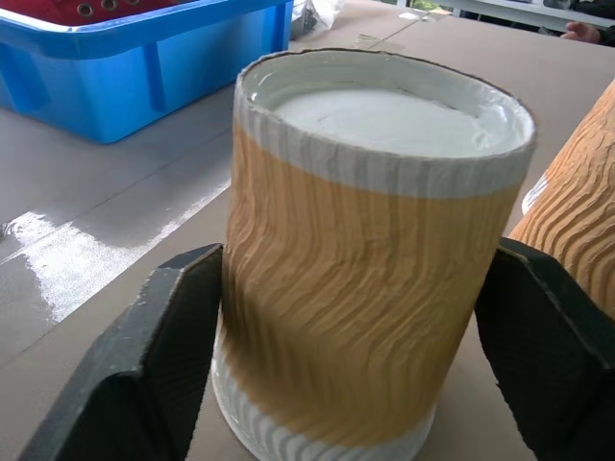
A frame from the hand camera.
measured depth of pixel (x=503, y=112) (mm)	78
nearest pick (pixel (x=159, y=220), pixel (x=282, y=311))	pixel (x=282, y=311)
range to pixel (x=305, y=338) (mm)	71
farther from viewpoint pixel (x=24, y=419) vs pixel (x=68, y=215)	pixel (x=68, y=215)
distance between pixel (x=68, y=215) and pixel (x=503, y=112) (mm)	164
